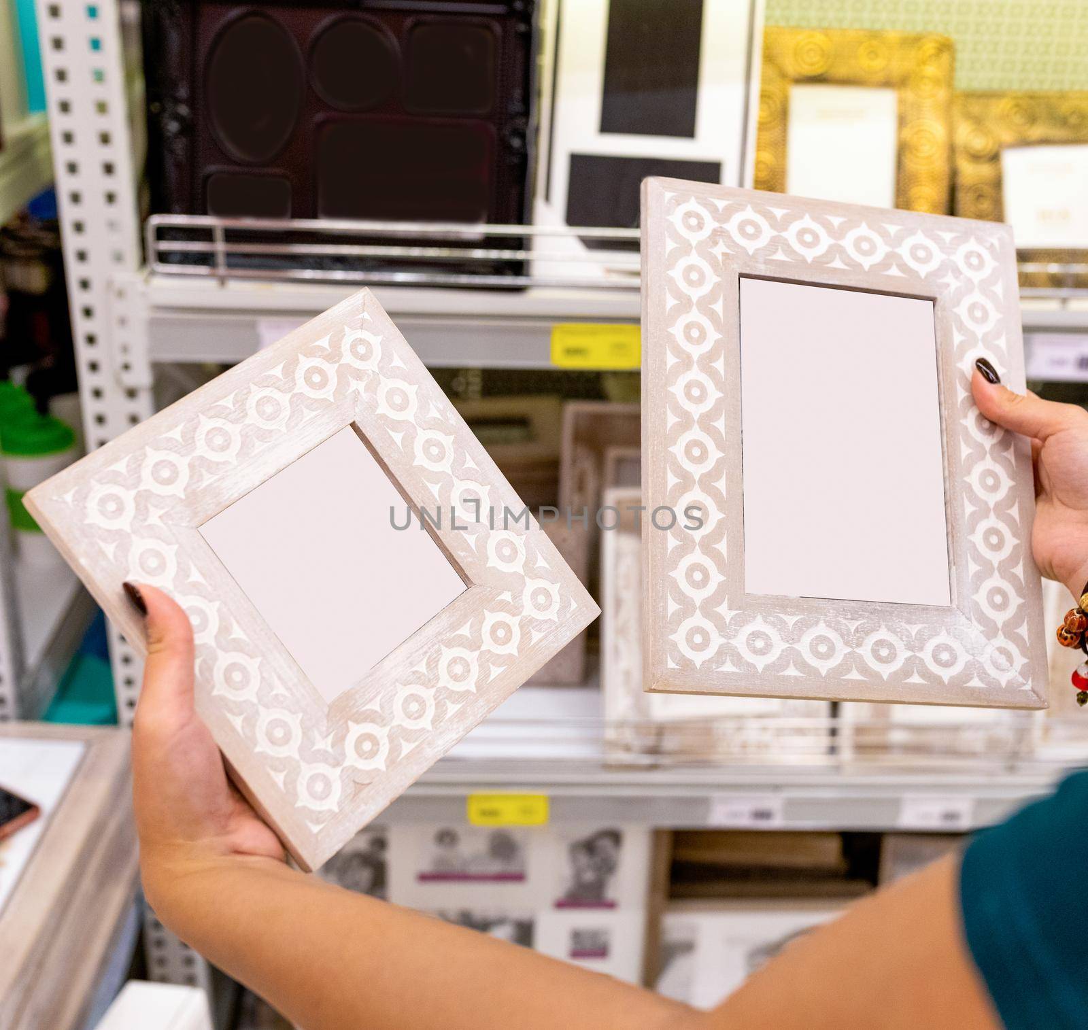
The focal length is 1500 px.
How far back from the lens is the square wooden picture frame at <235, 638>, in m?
0.715 metres

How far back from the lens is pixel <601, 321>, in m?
0.925 metres

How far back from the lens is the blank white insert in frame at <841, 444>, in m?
0.755 metres

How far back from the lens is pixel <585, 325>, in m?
0.920 metres

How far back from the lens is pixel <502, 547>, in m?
0.750 metres

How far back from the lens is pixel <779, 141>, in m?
0.979 metres

